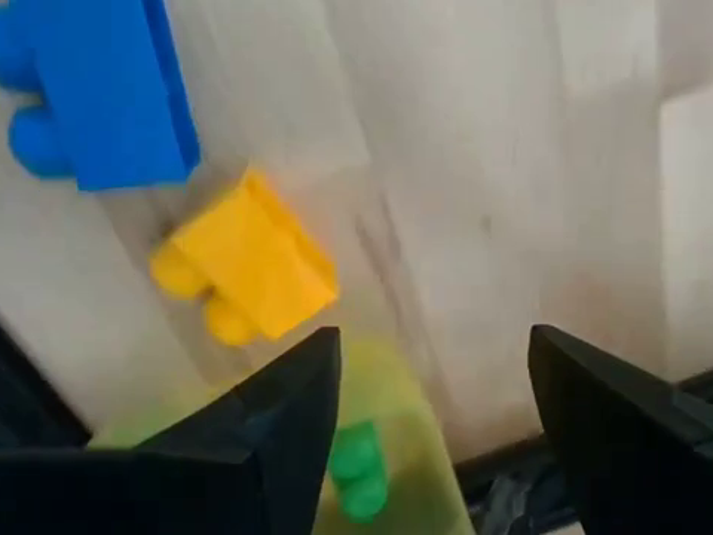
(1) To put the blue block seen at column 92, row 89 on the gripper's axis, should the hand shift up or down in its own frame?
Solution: up
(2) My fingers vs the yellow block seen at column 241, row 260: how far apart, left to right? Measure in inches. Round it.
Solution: left by 3 in
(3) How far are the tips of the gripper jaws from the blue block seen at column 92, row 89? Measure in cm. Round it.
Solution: approximately 14 cm
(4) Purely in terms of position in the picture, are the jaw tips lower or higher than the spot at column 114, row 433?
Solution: higher
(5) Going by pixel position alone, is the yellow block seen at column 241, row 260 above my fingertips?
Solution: yes
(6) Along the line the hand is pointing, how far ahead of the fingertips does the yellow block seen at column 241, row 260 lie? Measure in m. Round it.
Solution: approximately 0.09 m
